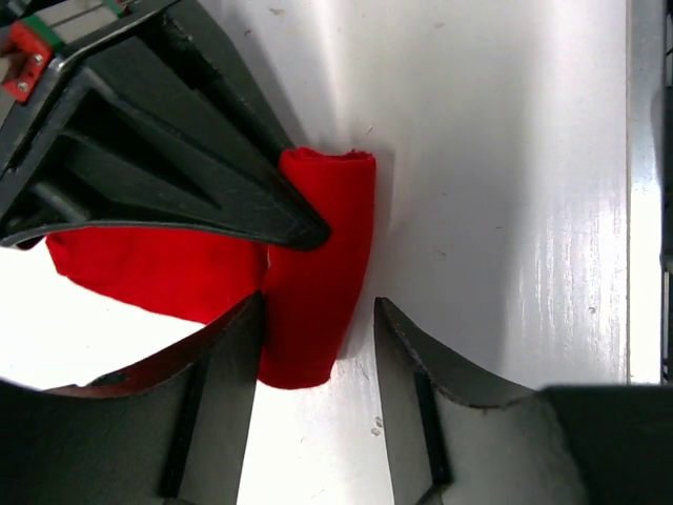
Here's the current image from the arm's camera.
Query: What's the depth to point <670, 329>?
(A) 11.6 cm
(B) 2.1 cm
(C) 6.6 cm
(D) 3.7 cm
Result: A
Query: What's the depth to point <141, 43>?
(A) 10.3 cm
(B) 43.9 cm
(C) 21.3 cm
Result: A
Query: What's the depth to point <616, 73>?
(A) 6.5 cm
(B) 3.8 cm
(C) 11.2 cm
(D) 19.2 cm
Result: C
